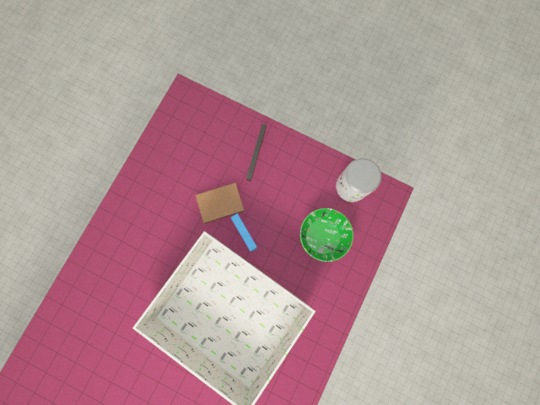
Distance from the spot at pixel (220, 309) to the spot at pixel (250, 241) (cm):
16.4 cm
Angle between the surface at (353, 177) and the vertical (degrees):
90 degrees
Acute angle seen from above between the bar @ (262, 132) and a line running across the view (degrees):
75 degrees
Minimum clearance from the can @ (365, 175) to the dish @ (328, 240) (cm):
4.1 cm
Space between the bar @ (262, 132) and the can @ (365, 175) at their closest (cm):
19.1 cm
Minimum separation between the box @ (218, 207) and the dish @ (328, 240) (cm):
13.4 cm
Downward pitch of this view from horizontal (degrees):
80 degrees
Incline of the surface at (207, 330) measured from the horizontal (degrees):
0 degrees
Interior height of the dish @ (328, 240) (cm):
4.5 cm
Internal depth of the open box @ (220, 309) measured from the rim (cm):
13.5 cm
